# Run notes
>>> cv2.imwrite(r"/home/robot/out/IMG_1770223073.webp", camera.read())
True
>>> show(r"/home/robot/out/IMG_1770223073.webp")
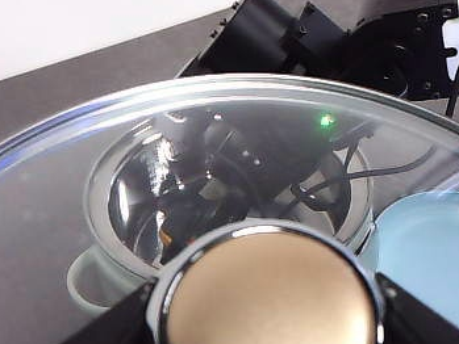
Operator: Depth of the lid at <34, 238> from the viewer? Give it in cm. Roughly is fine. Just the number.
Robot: 22
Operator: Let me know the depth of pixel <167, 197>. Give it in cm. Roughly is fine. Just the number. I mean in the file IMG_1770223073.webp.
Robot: 23
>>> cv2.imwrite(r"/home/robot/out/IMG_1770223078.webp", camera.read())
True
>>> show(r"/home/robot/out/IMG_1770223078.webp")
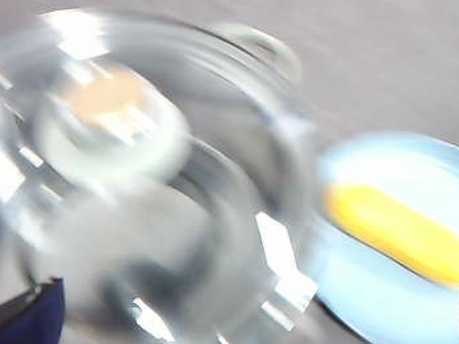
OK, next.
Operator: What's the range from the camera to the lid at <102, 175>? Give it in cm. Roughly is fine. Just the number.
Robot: 31
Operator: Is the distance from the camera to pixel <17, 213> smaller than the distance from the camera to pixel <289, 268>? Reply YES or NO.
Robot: NO
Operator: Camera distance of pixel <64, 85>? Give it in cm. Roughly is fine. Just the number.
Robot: 30
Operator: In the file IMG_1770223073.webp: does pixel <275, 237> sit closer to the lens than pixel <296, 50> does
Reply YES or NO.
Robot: YES
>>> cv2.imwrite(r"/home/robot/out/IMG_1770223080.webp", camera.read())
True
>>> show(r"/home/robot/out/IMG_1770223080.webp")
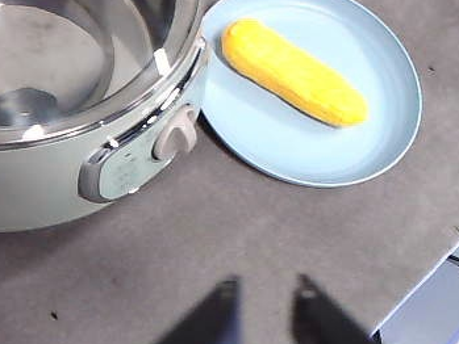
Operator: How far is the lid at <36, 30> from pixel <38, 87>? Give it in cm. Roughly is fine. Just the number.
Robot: 5
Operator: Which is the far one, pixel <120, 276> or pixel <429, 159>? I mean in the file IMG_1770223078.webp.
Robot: pixel <429, 159>
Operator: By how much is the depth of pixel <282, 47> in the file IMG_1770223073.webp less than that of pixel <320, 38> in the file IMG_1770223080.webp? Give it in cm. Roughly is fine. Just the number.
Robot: 13
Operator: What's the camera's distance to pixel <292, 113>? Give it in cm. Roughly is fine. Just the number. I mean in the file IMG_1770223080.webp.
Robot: 49
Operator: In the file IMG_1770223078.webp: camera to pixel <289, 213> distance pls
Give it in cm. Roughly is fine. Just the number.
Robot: 34
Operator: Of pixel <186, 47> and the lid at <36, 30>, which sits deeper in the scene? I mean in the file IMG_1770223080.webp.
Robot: lid at <36, 30>
